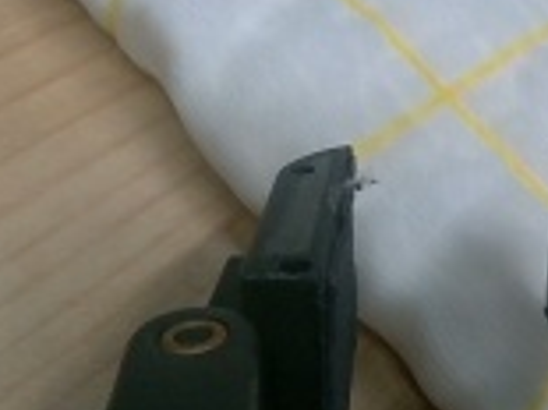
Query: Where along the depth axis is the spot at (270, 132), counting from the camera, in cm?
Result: Roughly 12.8 cm
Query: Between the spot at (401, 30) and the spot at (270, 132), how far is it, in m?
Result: Roughly 0.037 m
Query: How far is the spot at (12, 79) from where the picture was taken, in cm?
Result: Roughly 13.5 cm
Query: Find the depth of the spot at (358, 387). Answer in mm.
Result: Roughly 113 mm
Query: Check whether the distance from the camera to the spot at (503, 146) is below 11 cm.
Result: No
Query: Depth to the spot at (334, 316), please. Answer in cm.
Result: Roughly 7.9 cm
